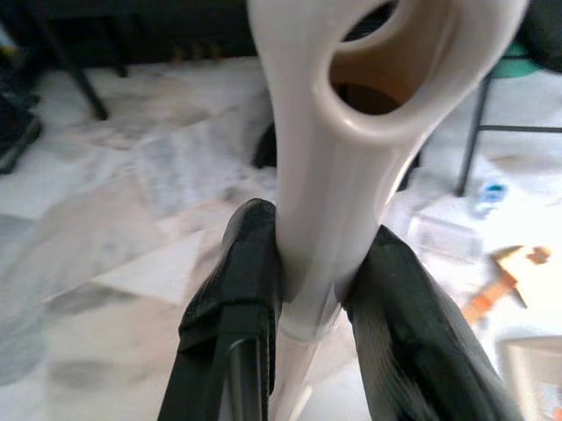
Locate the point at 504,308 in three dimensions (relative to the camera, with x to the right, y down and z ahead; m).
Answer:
(0.476, 0.215, 0.766)

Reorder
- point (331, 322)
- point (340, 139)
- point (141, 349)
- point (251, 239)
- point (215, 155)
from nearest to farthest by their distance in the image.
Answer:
point (340, 139) < point (251, 239) < point (331, 322) < point (141, 349) < point (215, 155)

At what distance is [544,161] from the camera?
0.98 meters

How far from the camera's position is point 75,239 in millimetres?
918

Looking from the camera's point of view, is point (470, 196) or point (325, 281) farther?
point (470, 196)

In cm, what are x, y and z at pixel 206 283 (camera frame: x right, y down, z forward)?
(-1.6, 1.5, 7.0)

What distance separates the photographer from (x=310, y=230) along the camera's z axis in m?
0.07

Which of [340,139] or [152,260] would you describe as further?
[152,260]

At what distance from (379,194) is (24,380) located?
1012mm

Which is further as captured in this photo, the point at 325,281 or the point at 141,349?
the point at 141,349

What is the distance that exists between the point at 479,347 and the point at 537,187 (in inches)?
42.71

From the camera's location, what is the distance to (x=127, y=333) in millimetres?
796

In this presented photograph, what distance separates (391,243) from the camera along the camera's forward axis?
0.256ft

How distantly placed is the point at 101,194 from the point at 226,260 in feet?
3.48

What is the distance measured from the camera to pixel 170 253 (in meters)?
0.88

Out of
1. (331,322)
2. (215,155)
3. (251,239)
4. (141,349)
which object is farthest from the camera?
(215,155)

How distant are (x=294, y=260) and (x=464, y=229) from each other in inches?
36.00

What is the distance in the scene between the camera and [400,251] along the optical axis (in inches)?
2.96

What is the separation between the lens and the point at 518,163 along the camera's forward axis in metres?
0.98

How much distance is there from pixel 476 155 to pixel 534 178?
156 mm

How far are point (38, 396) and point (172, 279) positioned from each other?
37.4 cm

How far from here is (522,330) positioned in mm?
738

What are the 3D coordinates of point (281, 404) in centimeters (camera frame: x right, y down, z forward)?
(-0.2, 8.1, 14.5)
